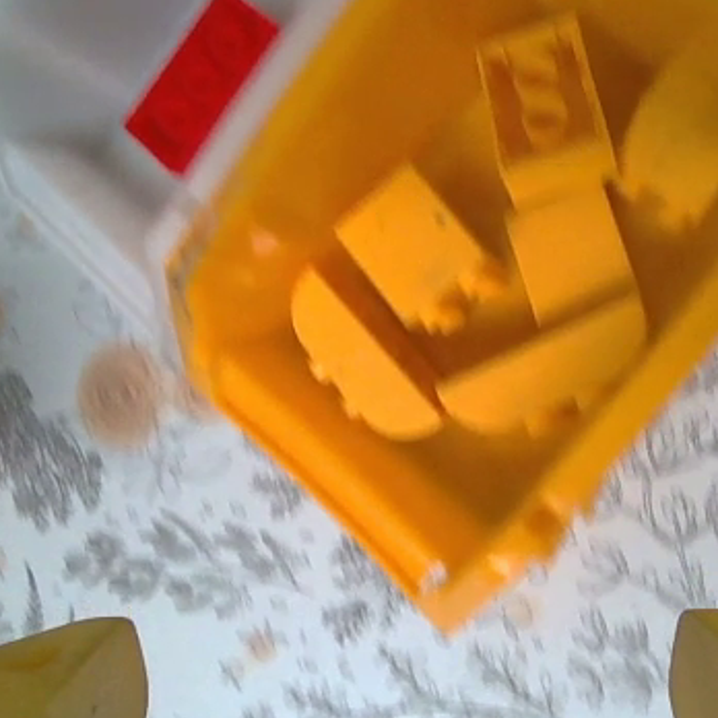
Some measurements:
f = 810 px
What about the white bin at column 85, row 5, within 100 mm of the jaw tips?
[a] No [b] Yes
[a]
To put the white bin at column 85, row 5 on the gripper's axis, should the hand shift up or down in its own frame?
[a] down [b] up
[b]
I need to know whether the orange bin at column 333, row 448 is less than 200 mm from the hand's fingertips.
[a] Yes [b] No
[a]
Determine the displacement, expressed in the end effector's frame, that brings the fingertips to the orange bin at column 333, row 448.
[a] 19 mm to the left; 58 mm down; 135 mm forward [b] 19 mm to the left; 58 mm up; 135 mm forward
[a]
